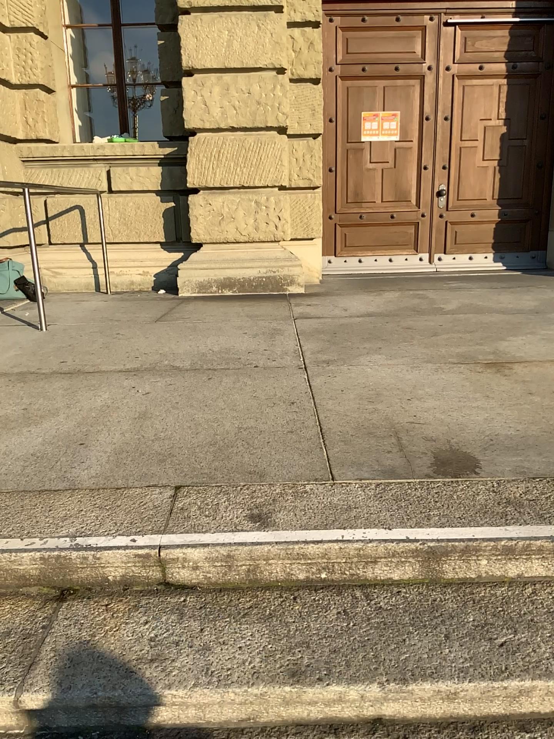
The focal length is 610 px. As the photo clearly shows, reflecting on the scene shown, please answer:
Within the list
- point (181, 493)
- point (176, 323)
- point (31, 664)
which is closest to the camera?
point (31, 664)

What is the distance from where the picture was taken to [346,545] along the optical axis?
1.54 metres

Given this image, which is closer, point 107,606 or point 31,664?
point 31,664

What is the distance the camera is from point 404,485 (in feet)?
5.95

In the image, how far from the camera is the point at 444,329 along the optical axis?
3887mm

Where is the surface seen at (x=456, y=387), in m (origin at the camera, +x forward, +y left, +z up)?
(2.74, -0.81, -0.11)

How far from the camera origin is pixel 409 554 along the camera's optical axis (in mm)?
1570

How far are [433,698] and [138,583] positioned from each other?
0.76 metres

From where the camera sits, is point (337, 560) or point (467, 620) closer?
point (467, 620)

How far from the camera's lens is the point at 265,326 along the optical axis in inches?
164

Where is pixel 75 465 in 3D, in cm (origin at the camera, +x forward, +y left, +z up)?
(200, 66, -34)

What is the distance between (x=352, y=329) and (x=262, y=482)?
2.28 m

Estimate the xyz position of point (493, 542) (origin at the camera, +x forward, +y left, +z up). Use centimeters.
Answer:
(156, -56, -46)

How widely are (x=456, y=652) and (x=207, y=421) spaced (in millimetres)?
1298

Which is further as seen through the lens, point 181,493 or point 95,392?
point 95,392

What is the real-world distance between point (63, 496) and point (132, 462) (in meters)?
0.28

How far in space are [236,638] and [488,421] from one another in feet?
4.39

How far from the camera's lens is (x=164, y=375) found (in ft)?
9.96

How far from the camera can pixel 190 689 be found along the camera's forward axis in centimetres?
131

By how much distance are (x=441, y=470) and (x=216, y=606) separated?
0.82m

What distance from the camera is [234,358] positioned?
334cm

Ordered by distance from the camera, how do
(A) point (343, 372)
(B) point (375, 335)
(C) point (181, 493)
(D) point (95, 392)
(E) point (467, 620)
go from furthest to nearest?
(B) point (375, 335) > (A) point (343, 372) > (D) point (95, 392) > (C) point (181, 493) > (E) point (467, 620)

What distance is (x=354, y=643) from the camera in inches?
53.7
